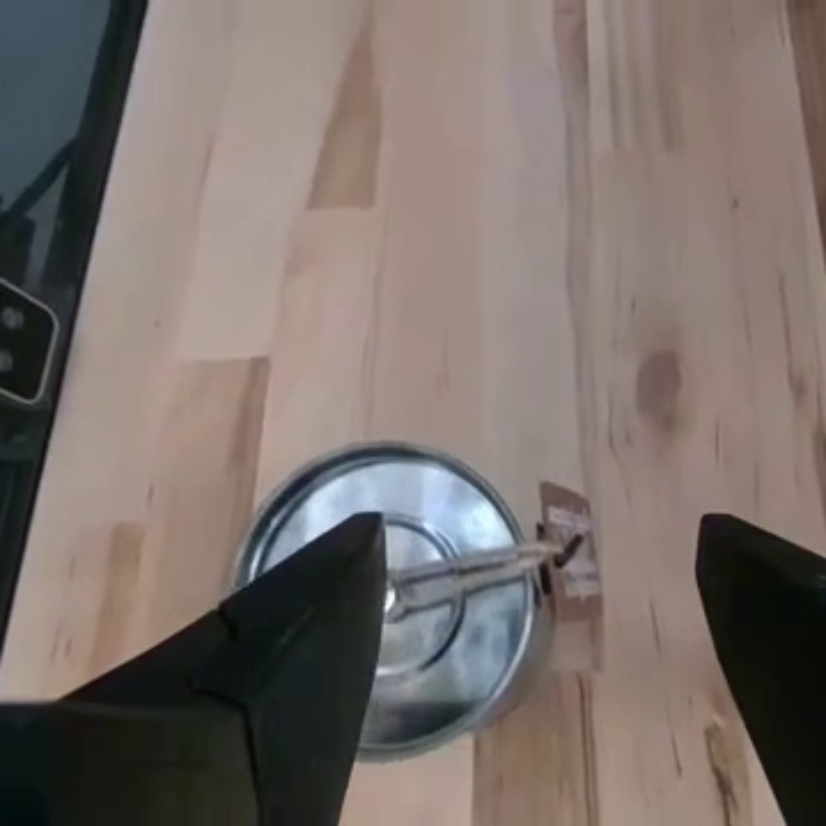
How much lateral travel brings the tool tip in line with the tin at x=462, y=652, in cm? 1.6 centimeters left
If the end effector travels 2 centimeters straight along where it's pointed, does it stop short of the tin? yes
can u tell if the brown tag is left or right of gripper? right
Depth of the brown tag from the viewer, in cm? 26.9 centimeters
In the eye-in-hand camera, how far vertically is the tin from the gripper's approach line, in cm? 5.6 centimeters down
